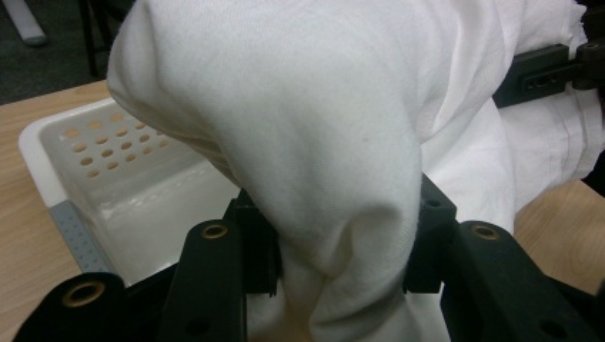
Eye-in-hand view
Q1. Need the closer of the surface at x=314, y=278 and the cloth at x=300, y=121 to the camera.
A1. The cloth at x=300, y=121 is closer.

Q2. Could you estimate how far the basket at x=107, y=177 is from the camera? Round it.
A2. It's roughly 26 centimeters from the lens.

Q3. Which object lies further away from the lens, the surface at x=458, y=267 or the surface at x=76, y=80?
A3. I think the surface at x=76, y=80.

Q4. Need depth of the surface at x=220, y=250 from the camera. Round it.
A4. Around 7 centimeters.

